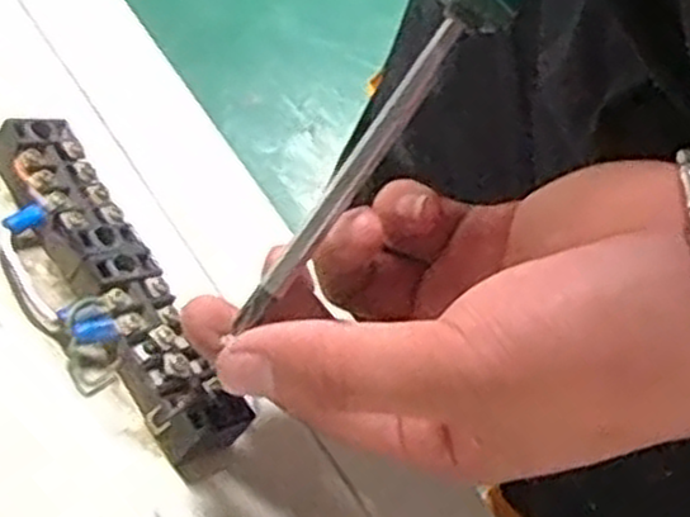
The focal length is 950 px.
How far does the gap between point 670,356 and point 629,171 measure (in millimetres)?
59

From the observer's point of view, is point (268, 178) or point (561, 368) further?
point (268, 178)

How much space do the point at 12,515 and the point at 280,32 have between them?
138.0 cm

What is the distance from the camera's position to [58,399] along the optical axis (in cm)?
25.4

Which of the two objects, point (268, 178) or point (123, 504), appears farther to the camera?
point (268, 178)

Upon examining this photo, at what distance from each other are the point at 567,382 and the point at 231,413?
0.320 ft

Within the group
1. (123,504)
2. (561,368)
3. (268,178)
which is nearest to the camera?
(561,368)

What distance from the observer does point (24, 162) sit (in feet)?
0.95

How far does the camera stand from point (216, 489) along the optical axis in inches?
10.41

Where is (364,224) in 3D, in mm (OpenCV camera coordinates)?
(5, -9, 249)

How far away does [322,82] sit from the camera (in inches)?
59.02

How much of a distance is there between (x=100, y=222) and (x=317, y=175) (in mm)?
1159

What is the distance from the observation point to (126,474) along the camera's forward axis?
251mm

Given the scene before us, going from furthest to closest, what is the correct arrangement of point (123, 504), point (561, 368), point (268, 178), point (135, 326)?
point (268, 178) > point (135, 326) > point (123, 504) > point (561, 368)

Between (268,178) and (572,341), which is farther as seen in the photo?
(268,178)

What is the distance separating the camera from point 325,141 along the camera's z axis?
1.46 metres

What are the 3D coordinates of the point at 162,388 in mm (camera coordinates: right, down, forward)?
(-51, 36, 264)

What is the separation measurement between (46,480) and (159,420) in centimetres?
3.6

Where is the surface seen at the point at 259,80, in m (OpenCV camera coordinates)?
(-0.135, -0.282, 1.504)

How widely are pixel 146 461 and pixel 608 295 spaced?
129 millimetres

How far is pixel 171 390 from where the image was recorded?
26.5 cm

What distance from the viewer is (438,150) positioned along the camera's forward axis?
0.63 meters

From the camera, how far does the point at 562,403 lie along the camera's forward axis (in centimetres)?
21.2
